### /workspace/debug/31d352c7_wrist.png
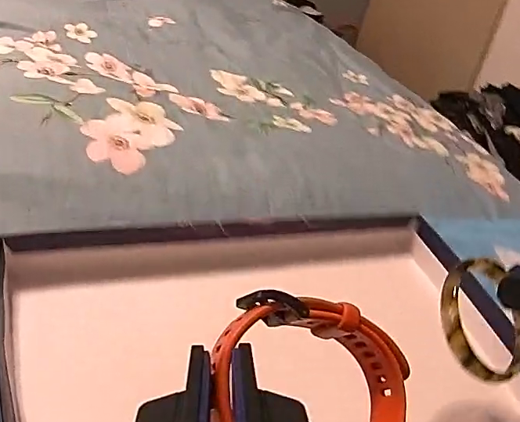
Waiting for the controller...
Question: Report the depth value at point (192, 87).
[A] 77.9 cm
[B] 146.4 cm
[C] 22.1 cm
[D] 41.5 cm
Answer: [A] 77.9 cm

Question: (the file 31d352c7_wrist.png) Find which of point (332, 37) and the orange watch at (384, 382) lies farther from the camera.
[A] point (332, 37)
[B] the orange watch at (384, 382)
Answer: [A] point (332, 37)

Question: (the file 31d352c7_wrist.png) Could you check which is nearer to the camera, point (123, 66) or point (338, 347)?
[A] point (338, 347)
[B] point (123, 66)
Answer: [A] point (338, 347)

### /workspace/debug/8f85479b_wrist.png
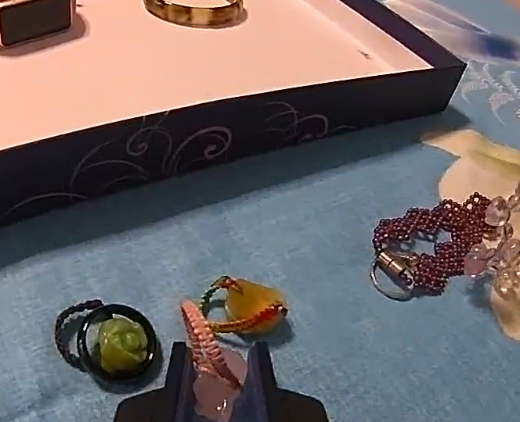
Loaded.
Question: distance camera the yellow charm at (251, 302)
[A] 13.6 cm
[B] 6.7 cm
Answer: [A] 13.6 cm

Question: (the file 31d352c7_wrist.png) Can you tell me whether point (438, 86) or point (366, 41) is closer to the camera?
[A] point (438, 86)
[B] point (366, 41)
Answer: [A] point (438, 86)

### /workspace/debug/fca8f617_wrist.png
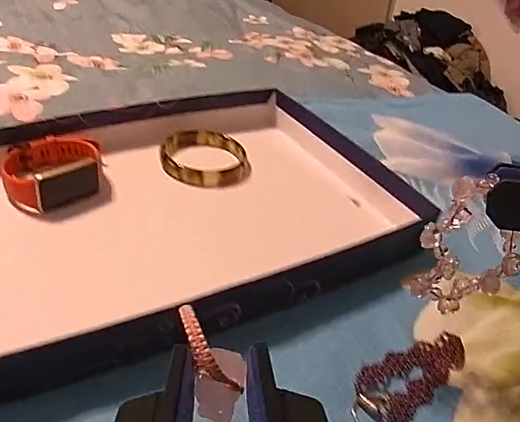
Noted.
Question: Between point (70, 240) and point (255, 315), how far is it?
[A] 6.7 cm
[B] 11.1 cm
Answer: [B] 11.1 cm

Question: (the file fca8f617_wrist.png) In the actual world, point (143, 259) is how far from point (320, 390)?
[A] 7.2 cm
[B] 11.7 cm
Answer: [B] 11.7 cm

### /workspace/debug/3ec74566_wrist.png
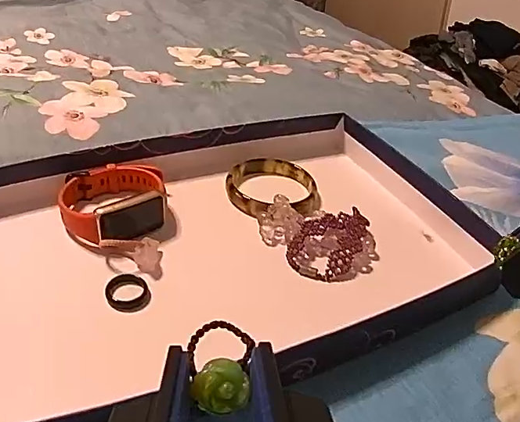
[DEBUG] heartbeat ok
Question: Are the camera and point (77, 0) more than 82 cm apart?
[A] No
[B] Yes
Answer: [B] Yes

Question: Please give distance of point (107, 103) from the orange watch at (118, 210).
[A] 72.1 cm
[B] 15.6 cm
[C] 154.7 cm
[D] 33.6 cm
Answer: [D] 33.6 cm

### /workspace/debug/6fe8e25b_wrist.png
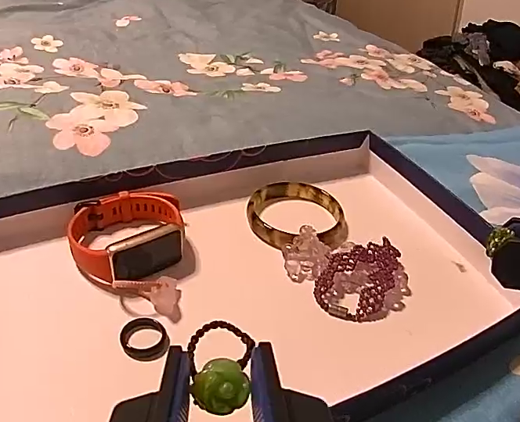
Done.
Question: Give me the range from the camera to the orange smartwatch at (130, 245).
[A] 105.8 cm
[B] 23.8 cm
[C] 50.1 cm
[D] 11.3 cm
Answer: [B] 23.8 cm

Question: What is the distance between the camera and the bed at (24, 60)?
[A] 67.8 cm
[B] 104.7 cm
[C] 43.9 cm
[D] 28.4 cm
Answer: [A] 67.8 cm

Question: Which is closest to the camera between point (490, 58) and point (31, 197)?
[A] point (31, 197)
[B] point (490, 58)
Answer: [A] point (31, 197)

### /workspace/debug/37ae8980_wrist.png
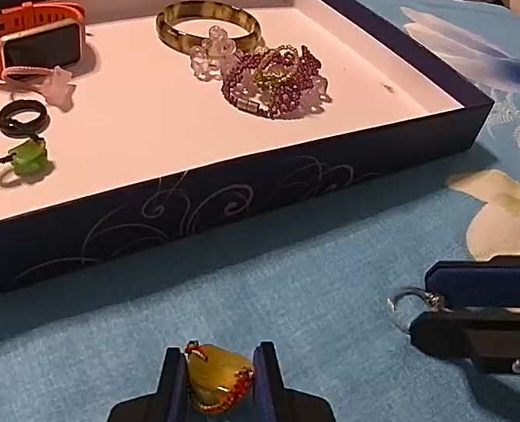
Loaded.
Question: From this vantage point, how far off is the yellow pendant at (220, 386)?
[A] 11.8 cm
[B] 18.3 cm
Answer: [A] 11.8 cm

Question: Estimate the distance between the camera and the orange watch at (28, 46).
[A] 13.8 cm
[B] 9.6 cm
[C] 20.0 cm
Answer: [C] 20.0 cm

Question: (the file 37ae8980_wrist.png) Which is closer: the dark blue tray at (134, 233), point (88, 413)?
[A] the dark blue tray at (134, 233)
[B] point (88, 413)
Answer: [B] point (88, 413)

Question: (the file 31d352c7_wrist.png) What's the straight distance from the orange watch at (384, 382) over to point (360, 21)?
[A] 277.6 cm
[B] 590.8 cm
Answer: [A] 277.6 cm

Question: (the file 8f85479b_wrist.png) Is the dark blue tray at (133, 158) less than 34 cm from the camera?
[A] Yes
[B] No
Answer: [A] Yes

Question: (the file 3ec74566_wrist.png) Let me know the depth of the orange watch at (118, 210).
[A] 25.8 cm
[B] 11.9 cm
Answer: [A] 25.8 cm

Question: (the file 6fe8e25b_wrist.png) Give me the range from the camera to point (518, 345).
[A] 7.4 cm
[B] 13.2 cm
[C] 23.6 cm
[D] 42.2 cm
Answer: [C] 23.6 cm

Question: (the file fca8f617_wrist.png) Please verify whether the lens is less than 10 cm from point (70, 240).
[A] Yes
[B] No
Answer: [B] No

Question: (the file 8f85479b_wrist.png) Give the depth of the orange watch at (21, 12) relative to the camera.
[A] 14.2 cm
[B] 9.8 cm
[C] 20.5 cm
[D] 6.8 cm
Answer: [C] 20.5 cm

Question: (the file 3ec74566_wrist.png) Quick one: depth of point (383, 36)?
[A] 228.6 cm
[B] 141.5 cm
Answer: [A] 228.6 cm

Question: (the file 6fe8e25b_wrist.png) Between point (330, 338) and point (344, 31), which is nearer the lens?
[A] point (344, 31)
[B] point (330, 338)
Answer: [B] point (330, 338)

